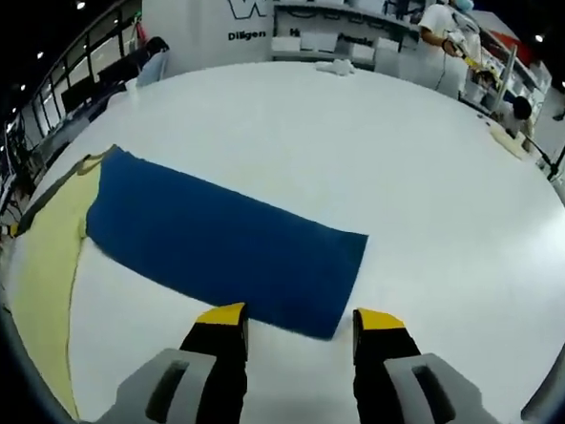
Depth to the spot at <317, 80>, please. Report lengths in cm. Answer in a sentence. The spot at <317, 80> appears at a camera distance of 49.2 cm.
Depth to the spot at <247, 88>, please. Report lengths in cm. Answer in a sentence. The spot at <247, 88> appears at a camera distance of 43.6 cm.
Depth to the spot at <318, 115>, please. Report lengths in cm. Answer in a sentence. The spot at <318, 115> appears at a camera distance of 31.8 cm.
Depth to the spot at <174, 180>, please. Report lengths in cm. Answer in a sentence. The spot at <174, 180> appears at a camera distance of 21.1 cm.
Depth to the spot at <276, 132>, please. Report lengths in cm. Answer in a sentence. The spot at <276, 132> appears at a camera distance of 27.5 cm.
